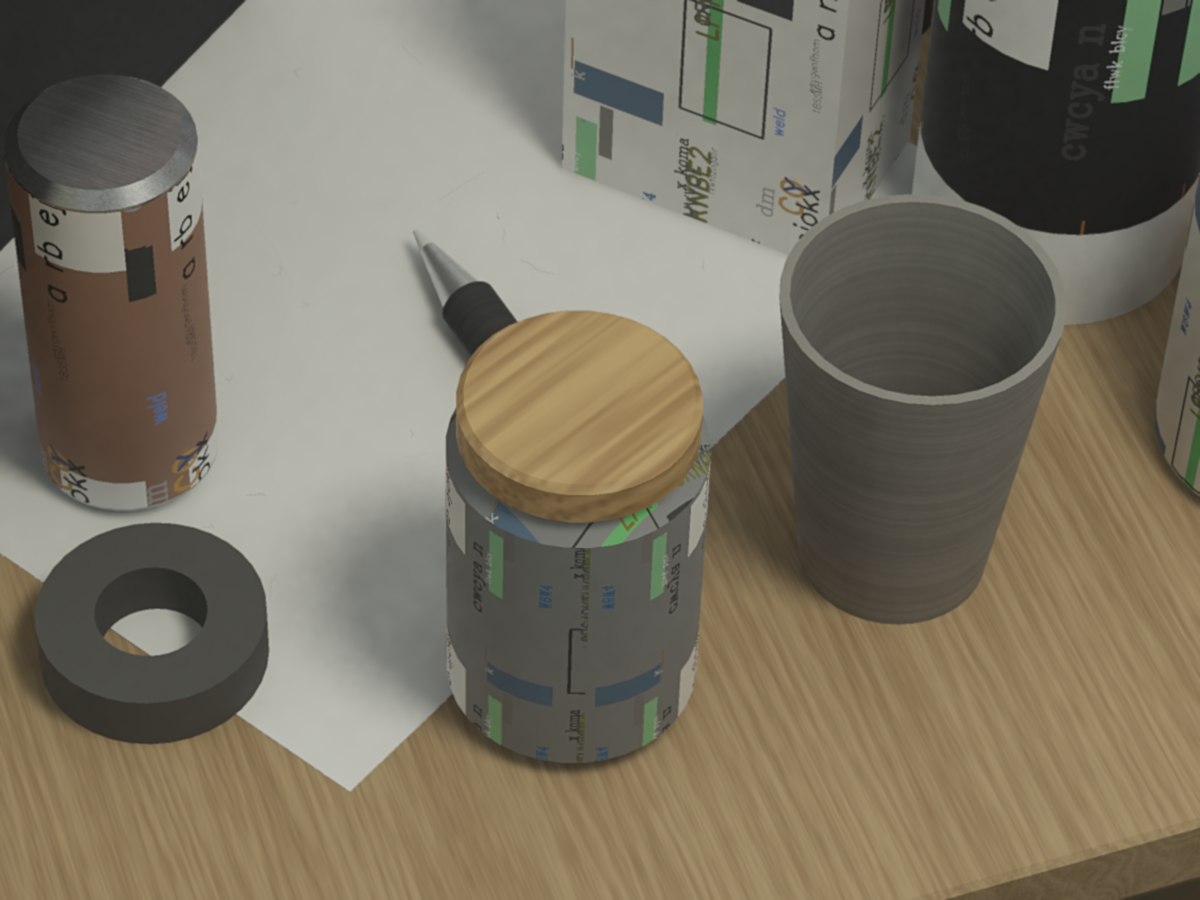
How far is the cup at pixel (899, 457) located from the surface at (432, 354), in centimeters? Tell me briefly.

Somewhere around 19.1 cm.

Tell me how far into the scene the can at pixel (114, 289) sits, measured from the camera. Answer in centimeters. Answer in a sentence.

It's roughly 113.9 cm from the lens.

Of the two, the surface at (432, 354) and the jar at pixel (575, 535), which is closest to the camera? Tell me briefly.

Looks like the jar at pixel (575, 535).

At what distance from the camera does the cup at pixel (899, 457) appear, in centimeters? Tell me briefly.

112.6 cm, roughly.

